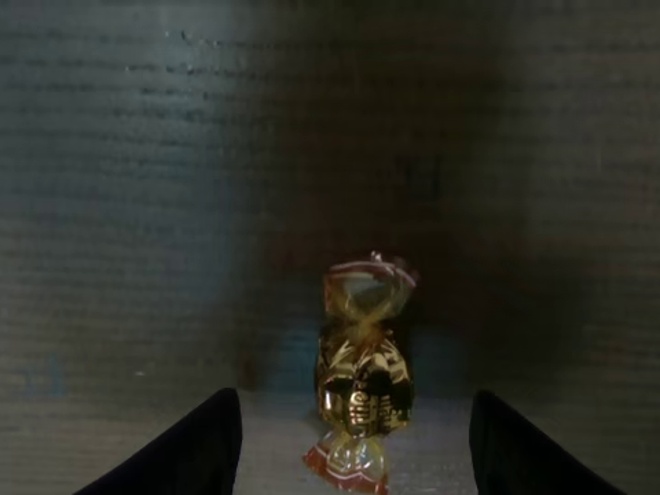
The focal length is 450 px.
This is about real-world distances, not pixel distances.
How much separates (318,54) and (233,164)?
0.084 ft

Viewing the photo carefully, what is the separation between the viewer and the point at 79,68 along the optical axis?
0.270 feet

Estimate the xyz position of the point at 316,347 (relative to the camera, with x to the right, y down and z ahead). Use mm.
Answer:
(-3, 23, 102)

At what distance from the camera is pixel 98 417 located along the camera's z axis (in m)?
0.115

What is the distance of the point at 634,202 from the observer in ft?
0.277

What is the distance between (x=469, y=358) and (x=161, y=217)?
0.240 ft

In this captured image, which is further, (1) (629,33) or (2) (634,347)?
(2) (634,347)

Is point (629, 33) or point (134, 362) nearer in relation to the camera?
point (629, 33)

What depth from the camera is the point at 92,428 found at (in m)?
0.116

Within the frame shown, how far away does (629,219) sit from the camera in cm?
8.6

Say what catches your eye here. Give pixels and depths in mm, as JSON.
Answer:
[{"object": "gold-wrapped candy", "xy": [360, 369], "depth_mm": 88}]

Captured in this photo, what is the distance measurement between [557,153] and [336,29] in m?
0.046

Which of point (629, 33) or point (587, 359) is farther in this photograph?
point (587, 359)

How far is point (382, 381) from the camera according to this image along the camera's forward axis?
8.8 centimetres

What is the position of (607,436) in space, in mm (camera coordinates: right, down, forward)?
(70, 48, 108)

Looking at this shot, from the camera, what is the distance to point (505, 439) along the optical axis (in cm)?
7.6

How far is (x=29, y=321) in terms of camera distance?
0.104m

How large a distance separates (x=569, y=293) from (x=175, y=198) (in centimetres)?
8.4
